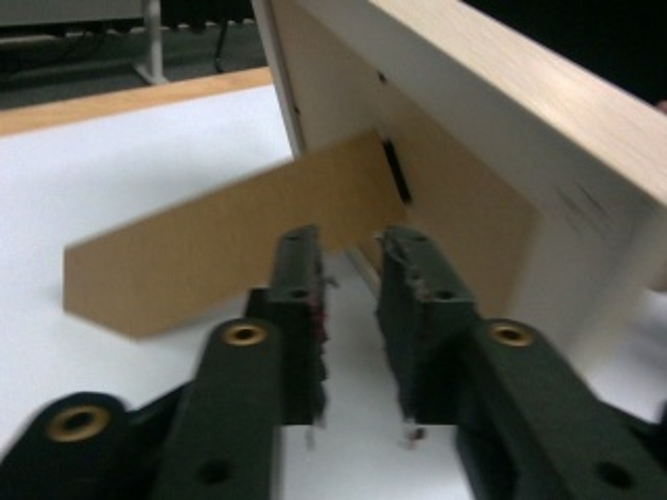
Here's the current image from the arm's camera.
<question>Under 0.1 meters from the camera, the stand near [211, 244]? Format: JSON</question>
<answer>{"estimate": false}</answer>
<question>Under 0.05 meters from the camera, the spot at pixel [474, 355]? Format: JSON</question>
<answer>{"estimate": false}</answer>
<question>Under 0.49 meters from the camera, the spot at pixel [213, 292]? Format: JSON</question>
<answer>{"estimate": true}</answer>
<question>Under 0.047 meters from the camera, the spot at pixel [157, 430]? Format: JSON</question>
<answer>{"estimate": false}</answer>
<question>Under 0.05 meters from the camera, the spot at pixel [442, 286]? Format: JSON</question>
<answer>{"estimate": false}</answer>
